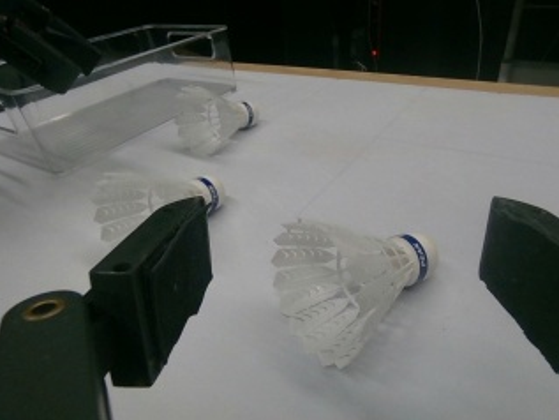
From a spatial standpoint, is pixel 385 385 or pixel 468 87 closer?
pixel 385 385

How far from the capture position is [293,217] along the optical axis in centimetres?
25.9

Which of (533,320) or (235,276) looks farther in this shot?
(235,276)

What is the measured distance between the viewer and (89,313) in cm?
6.6

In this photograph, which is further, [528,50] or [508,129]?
[528,50]

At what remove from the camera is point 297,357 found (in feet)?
0.56

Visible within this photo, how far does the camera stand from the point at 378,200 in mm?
264

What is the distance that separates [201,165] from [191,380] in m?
0.21

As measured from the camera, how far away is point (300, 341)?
0.586 ft

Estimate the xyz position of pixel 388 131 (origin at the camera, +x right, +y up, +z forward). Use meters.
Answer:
(0.103, 0.074, 0.351)

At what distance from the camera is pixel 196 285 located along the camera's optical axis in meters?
0.09

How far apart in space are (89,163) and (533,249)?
0.38 meters

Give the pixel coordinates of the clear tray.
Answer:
(103, 96)

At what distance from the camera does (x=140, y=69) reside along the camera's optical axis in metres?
0.39

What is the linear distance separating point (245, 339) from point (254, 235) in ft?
0.26

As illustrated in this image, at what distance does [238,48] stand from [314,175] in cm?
120.5

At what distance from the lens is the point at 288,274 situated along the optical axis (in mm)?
192

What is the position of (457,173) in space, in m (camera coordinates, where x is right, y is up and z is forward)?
(0.134, 0.027, 0.277)
